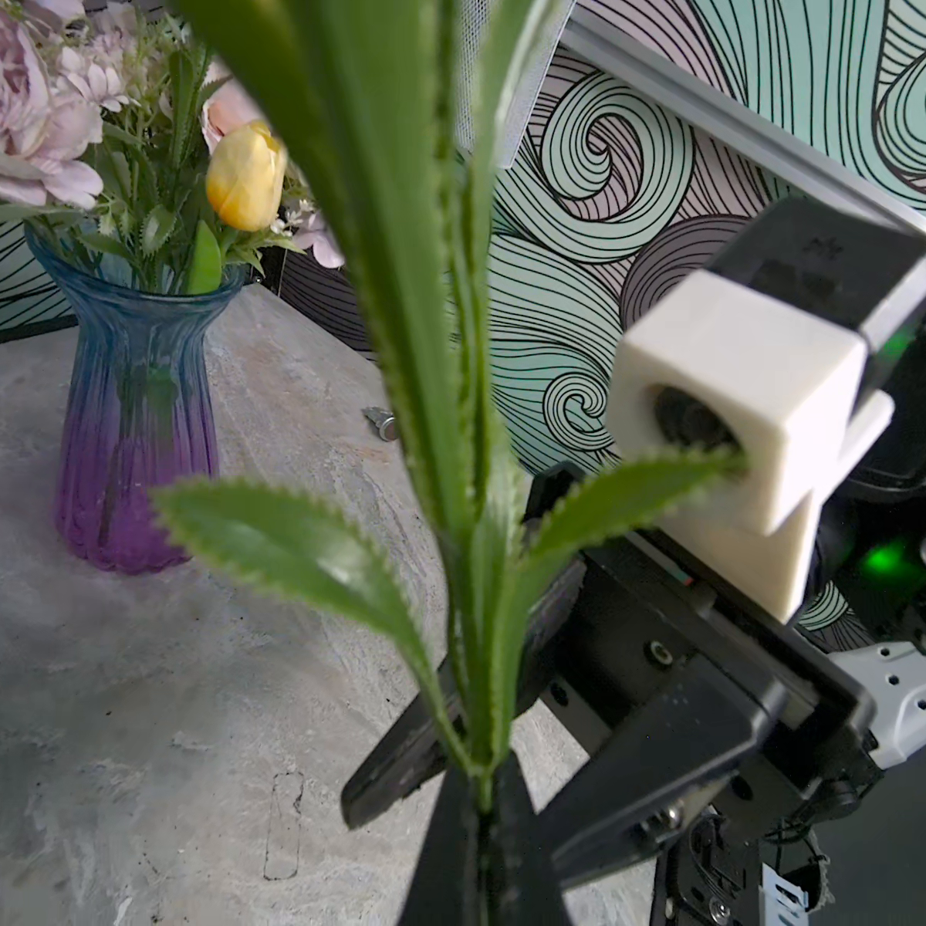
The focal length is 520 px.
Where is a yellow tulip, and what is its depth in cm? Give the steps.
Position in the image: (248, 162)
Endpoints: (209, 167), (282, 181)
Size in pixels = √((282 - 209)² + (181 - 167)²) = 74 px
Real size ≈ 3.2 cm
Depth = focal length × real size / size in pixels = 520 × 3.2 / 74 = 22.5 cm
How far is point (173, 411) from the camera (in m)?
0.33
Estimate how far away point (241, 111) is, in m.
0.25
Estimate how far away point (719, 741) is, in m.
0.12
